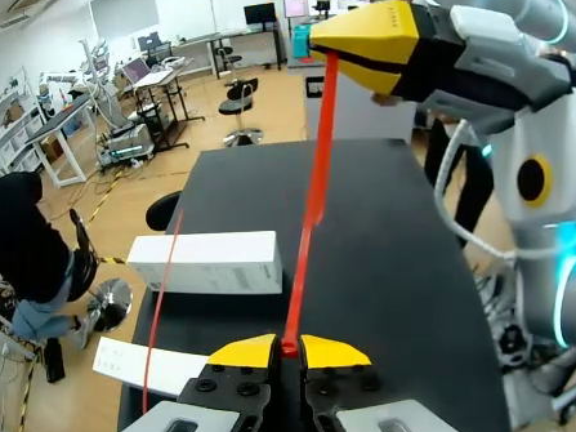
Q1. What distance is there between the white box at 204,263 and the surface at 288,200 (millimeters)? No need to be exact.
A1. around 303 mm

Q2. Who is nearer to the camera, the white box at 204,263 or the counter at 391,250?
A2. the white box

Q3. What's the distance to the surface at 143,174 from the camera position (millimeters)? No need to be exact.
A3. around 2314 mm

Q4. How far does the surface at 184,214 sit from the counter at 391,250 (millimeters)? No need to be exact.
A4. around 506 mm

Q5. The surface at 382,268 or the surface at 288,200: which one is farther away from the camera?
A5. the surface at 288,200

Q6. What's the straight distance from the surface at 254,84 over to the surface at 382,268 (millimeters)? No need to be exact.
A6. around 1994 mm

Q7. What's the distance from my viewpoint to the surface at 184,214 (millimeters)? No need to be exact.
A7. around 674 mm

